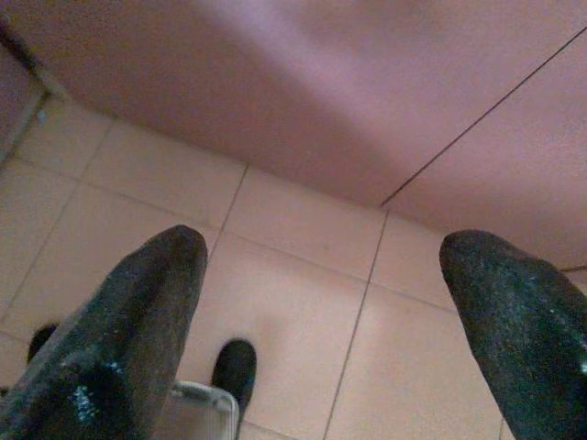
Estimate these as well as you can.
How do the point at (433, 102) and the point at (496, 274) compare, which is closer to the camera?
The point at (496, 274)
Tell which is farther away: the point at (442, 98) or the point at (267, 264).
The point at (267, 264)
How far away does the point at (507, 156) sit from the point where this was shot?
42.0cm
